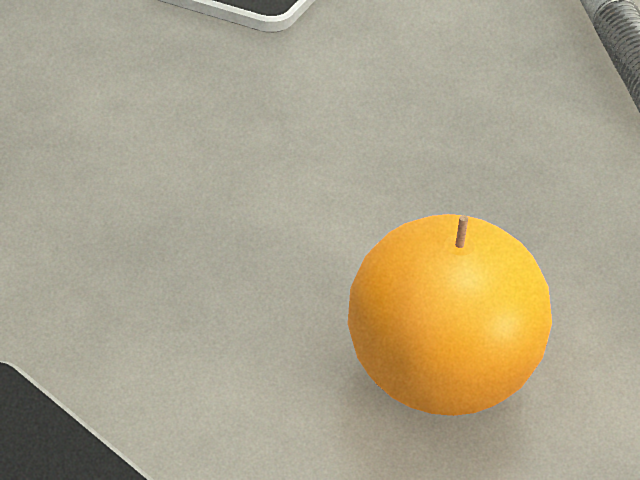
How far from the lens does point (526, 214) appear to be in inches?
17.03

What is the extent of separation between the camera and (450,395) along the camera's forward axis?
333 mm

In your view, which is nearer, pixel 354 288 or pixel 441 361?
pixel 441 361

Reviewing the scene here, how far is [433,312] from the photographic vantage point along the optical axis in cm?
32.6

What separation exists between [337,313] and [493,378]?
0.248 ft

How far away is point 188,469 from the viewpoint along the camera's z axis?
34.3cm

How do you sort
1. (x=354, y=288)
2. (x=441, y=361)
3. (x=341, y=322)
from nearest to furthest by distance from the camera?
(x=441, y=361) < (x=354, y=288) < (x=341, y=322)

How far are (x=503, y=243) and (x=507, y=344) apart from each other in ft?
0.100

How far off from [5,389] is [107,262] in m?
0.068

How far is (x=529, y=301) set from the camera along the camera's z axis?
333 mm

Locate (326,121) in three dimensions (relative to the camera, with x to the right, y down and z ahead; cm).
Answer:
(0.3, -4.7, 47.0)

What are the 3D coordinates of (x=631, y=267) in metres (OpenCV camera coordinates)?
(0.109, 0.010, 0.413)

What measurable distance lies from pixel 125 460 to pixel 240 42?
0.230 metres

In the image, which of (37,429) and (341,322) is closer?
(37,429)

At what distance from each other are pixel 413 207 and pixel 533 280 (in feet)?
0.334

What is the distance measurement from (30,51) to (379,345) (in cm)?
24.0

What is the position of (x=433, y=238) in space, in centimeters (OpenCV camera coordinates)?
(3.2, 0.0, 33.8)

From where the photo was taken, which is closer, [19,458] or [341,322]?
[19,458]

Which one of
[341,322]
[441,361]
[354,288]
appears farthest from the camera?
[341,322]

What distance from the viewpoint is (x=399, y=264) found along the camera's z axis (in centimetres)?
33.5

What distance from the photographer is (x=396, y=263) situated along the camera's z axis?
0.336 meters

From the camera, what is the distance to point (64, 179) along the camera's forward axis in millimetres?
437

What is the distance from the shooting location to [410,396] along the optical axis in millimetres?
339
